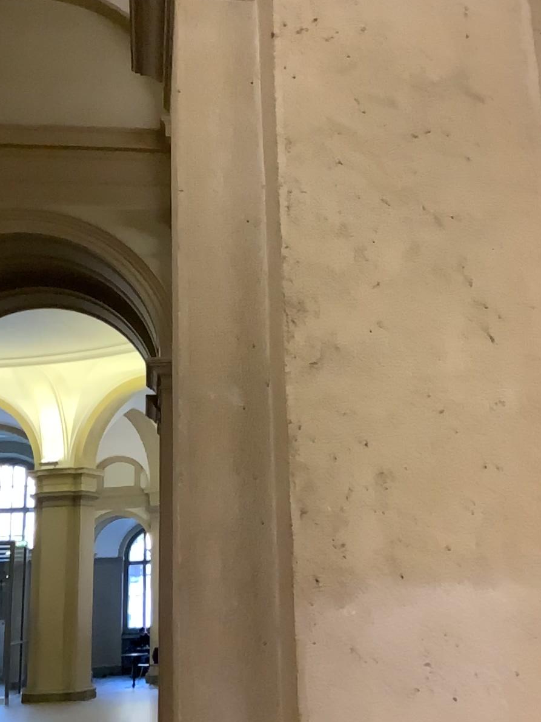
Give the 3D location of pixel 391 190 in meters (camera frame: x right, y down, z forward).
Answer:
(0.23, -0.32, 1.81)

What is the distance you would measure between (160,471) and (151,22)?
0.95 m

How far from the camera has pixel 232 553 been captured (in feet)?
5.91

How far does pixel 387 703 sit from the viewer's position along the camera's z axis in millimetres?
1582

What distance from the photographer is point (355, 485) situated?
166 centimetres

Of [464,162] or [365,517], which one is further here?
[464,162]

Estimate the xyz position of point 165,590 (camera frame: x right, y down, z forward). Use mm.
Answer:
(-191, 413, 1780)

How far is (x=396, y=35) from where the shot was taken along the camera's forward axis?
6.19 feet

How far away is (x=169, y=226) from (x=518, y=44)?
0.80 m

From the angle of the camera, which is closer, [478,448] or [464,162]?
[478,448]

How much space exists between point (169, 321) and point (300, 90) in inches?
20.3

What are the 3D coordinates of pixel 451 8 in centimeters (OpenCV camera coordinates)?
(37, -71, 192)

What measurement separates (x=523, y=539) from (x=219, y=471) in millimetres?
566

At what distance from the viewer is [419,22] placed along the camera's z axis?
190 cm

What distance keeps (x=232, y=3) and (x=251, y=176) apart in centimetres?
40

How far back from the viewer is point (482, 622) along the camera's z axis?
5.35ft

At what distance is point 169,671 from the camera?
175 centimetres

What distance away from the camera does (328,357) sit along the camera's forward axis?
5.61 ft

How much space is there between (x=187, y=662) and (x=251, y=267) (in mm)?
759

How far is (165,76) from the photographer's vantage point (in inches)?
79.2
